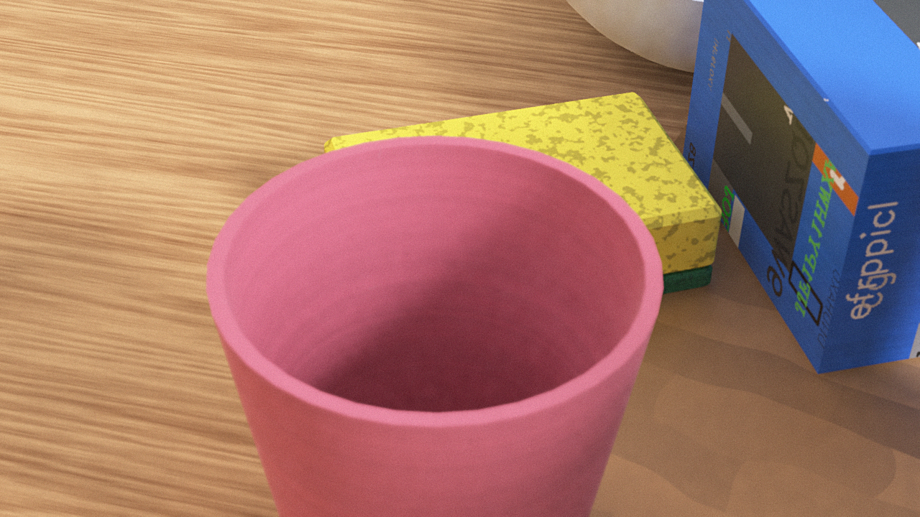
Say the depth of the spot at (x=576, y=16). Round it. Answer in a sentence.

The depth of the spot at (x=576, y=16) is 19 inches.

From this vantage point, how far off is the spot at (x=326, y=212)? Round it. Answer in a sentence.

The distance between the lens and the spot at (x=326, y=212) is 11 inches.

How far back from the lens is the spot at (x=407, y=466)? Round it. Answer in a sentence.

The depth of the spot at (x=407, y=466) is 9 inches.

Compute the depth of the spot at (x=438, y=321) in camera coordinates. Round it. Answer in a sentence.

In this image, the depth of the spot at (x=438, y=321) is roughly 12 inches.

Given 21 inches, is the spot at (x=670, y=379) nearer the camera than that?

yep

Tell me the distance from the viewpoint to the spot at (x=493, y=42). Round it. Answer in a sentence.

The spot at (x=493, y=42) has a depth from the camera of 18 inches.

